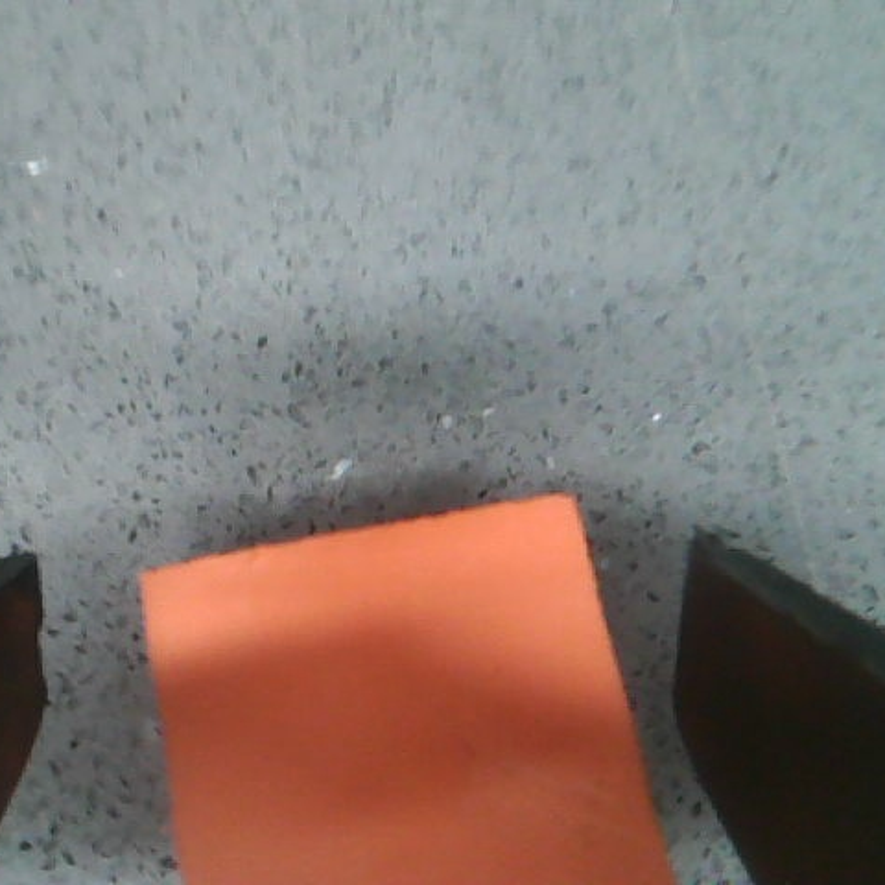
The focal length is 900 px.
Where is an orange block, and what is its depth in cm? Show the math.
Pixel: (397, 708)
Endpoints: (169, 763), (622, 688)
Size in pixels = sqrt((622 - 169)^2 + (763 - 688)^2) = 459 px
True size: about 5.5 cm
Depth = focal length * true size / size in pixels = 900 * 5.5 / 459 = 10.8 cm
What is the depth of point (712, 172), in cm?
21.5
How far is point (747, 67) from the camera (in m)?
0.23
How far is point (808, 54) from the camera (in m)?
0.23
